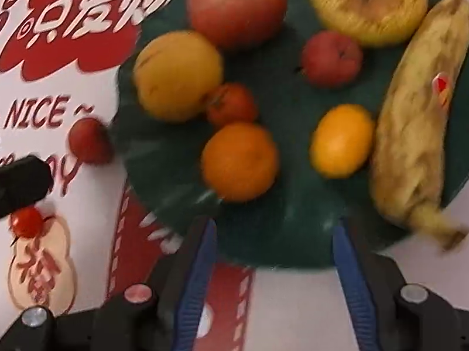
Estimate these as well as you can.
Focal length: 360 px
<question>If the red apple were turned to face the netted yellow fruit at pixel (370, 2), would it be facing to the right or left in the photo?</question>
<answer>Right</answer>
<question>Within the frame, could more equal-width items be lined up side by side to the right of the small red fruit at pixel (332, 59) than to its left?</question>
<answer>No</answer>
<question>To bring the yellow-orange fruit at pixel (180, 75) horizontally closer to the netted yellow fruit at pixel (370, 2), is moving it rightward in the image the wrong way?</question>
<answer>No</answer>
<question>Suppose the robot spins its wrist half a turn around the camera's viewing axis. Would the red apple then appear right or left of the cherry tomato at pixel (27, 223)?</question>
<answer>Left</answer>
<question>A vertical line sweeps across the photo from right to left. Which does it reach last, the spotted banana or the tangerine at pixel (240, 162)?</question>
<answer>The tangerine</answer>
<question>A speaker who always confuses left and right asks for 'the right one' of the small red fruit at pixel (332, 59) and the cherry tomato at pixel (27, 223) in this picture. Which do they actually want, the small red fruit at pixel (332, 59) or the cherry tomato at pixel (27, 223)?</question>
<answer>The cherry tomato</answer>
